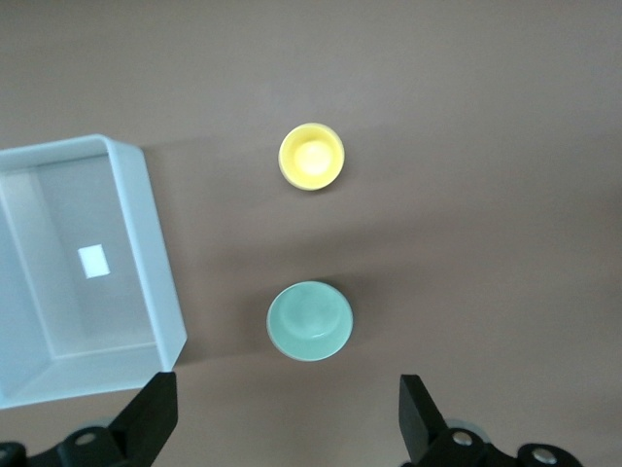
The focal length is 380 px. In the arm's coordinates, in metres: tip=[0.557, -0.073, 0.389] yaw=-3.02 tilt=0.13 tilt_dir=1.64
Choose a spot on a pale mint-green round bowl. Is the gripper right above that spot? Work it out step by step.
Pale mint-green round bowl: pixel (309, 321)
Where the gripper would land: (308, 221)
Gap right in the image ≈ -0.002 m
Gap up in the image ≈ -0.158 m
Image right, in the arm's axes = (cos(yaw), sin(yaw)) = (cos(-3.02), sin(-3.02)) = (-0.993, -0.121)
Image up, in the arm's axes = (-sin(yaw), cos(yaw)) = (0.121, -0.993)
Move = gap right * image right + gap up * image up = -0.002 * (-0.993, -0.121) + (-0.158) * (0.121, -0.993) = (-0.017, 0.157) m
New position = tip + move = (0.557, -0.073) + (-0.017, 0.157) = (0.540, 0.084) m
Length of the move = sqrt((-0.017)^2 + 0.157^2) = 0.158 m
Lined up (within 0.02 m)? 0.158 >= 0.02, so no
